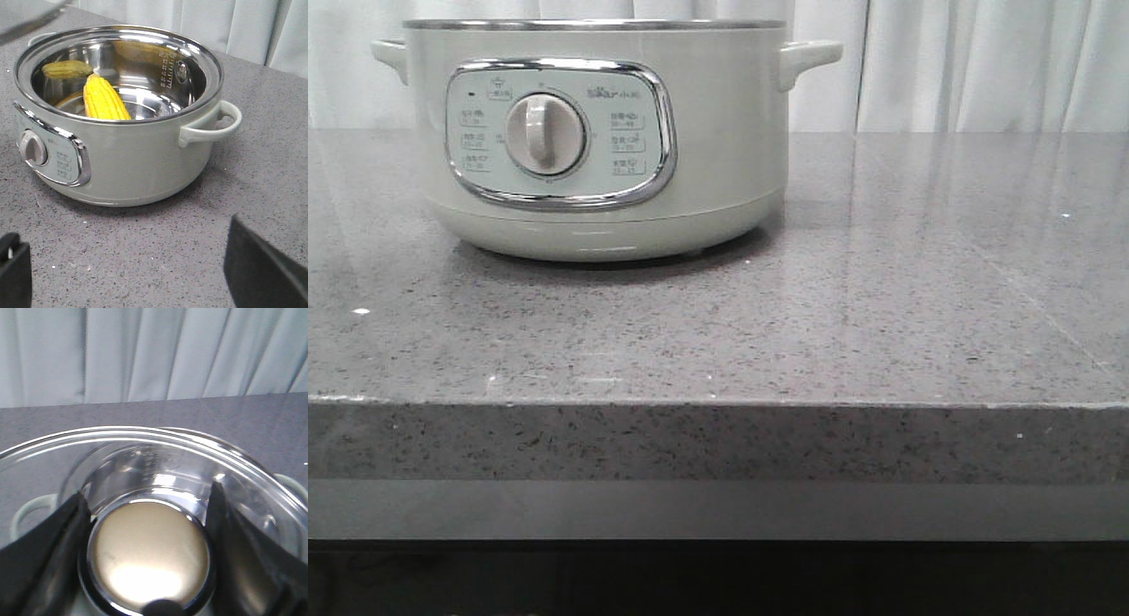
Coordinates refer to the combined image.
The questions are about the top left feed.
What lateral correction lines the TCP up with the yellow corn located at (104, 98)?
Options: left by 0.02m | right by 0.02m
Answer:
left by 0.02m
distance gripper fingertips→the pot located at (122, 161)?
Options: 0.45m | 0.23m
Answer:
0.23m
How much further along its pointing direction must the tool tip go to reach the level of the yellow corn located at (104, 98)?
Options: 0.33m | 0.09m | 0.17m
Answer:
0.33m
